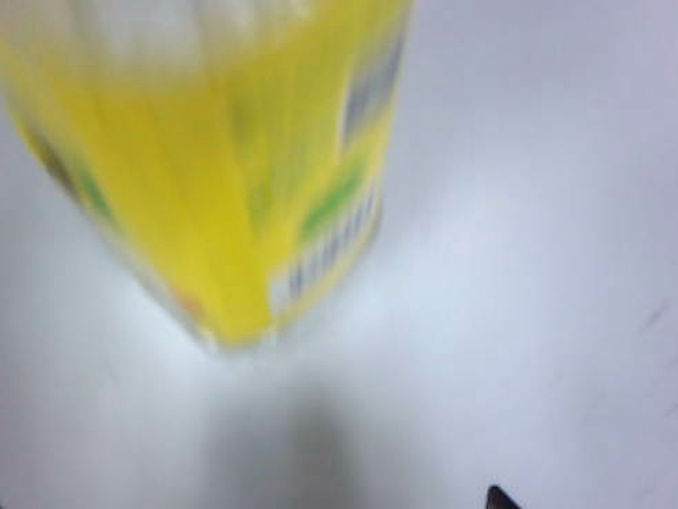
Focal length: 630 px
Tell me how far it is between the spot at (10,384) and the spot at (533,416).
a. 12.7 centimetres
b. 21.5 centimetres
a.
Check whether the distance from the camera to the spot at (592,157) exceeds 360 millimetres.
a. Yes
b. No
b.
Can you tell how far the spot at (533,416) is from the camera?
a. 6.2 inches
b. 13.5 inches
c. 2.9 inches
a.
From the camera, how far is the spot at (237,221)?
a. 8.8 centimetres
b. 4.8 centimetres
a.
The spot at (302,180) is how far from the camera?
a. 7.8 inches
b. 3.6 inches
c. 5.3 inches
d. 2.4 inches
b.
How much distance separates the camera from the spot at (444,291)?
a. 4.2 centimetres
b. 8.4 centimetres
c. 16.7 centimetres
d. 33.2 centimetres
c.
